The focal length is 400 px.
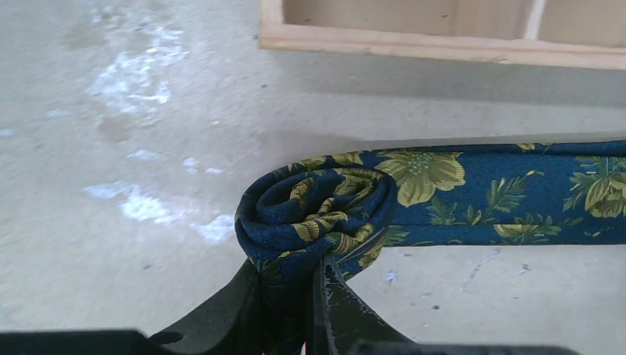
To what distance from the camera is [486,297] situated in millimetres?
209

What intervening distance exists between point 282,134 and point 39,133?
3.97 inches

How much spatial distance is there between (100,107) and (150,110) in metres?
0.020

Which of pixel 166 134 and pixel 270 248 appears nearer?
pixel 270 248

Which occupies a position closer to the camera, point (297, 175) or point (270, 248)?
point (270, 248)

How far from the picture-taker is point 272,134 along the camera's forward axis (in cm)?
17.4

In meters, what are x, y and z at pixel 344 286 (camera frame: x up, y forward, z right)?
(-0.029, 0.106, 0.008)

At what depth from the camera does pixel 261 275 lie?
115mm

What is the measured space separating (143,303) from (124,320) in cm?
1.5

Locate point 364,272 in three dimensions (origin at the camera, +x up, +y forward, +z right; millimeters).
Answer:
(-47, 199, 26)

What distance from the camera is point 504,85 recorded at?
6.86 inches

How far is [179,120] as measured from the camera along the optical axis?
0.169 metres

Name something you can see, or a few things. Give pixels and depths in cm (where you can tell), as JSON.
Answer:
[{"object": "small coil", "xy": [316, 209]}, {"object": "navy tie", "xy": [510, 191]}, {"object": "wooden tray", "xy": [474, 48], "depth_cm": 11.6}]

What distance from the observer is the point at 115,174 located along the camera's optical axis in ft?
0.572

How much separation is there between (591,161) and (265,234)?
0.497ft

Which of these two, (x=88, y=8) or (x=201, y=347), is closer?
(x=201, y=347)

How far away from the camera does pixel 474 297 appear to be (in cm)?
20.9

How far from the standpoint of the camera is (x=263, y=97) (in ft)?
0.553
